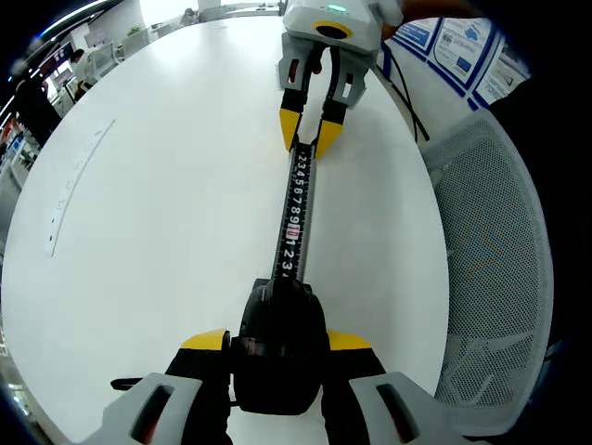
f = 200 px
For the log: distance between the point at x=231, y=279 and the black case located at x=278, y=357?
roughly 106 millimeters
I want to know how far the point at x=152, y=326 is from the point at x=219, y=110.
roughly 299 millimeters
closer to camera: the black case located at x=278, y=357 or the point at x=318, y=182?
the black case located at x=278, y=357
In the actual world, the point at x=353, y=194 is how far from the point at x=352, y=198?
roughly 6 millimeters
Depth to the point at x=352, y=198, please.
roughly 202 millimeters
